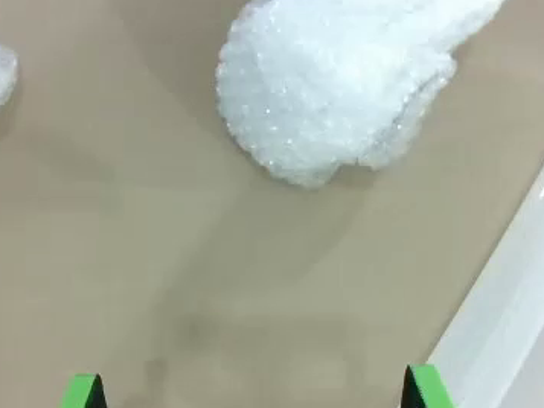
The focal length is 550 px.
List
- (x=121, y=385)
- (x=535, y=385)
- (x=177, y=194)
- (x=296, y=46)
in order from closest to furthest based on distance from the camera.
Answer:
(x=296, y=46) < (x=121, y=385) < (x=177, y=194) < (x=535, y=385)

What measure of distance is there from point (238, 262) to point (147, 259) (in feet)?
0.14

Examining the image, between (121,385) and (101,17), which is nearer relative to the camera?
(121,385)

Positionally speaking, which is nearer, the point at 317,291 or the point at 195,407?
the point at 195,407

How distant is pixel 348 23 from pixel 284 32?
26mm

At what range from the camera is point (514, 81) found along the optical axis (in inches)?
12.58

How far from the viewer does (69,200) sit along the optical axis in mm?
255

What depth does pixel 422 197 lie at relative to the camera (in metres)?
0.29

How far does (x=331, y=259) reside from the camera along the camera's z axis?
275 millimetres

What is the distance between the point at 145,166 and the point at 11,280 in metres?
0.09

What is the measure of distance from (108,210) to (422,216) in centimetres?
16.2

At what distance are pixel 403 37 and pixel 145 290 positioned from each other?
0.16 metres

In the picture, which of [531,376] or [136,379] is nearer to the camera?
[136,379]

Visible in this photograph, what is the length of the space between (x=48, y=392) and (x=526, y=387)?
25.8cm

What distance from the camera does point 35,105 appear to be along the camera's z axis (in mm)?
260

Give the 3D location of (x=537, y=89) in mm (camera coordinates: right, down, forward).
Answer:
(169, -74, 323)

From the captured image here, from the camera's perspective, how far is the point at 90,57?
0.885ft

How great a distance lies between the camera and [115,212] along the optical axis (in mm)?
259

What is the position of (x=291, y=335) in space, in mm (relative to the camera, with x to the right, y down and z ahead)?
(10, 64, 265)

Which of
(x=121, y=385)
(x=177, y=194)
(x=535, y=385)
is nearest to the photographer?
(x=121, y=385)

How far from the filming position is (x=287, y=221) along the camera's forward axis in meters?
0.28

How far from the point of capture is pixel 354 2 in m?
0.21

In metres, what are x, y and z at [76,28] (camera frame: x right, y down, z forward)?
(-0.102, -0.094, 0.271)
